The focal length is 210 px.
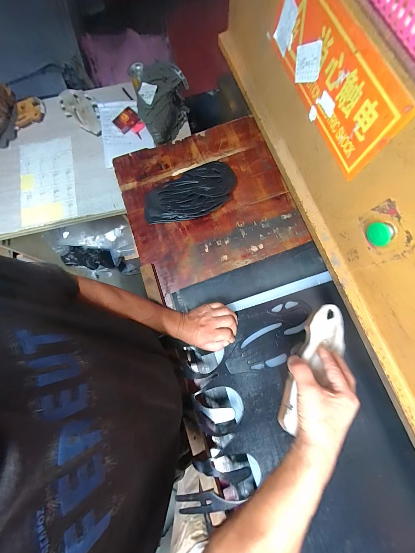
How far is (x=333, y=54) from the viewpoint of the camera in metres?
0.324

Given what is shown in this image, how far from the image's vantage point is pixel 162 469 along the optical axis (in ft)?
0.935

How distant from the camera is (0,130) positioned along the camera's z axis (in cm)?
82.0

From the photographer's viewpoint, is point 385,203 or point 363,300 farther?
point 363,300

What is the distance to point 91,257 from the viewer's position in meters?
1.178

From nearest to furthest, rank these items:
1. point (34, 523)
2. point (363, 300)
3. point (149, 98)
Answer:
point (34, 523), point (363, 300), point (149, 98)

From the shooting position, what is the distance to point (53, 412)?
19.6cm

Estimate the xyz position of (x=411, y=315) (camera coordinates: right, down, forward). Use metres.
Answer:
(0.331, 0.064, 0.348)

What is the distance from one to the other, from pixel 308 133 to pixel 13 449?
23.79 inches

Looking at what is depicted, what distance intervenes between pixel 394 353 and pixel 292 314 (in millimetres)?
192

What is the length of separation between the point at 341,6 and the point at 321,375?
1.790 ft

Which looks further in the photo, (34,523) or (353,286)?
(353,286)

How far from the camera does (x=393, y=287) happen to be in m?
0.364

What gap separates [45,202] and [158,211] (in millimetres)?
513

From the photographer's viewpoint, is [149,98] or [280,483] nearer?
[280,483]

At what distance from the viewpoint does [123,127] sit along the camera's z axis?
32.01 inches

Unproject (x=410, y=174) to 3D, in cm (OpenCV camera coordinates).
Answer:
(26.7, -13.4, 28.3)

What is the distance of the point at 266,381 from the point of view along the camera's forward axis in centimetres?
47.8

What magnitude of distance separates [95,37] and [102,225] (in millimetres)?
1430

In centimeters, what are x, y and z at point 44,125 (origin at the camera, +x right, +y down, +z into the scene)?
(-66.4, -61.5, 87.4)

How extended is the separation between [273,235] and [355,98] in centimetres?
31.0

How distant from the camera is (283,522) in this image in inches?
9.82

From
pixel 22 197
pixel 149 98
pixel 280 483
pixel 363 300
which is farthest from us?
pixel 22 197
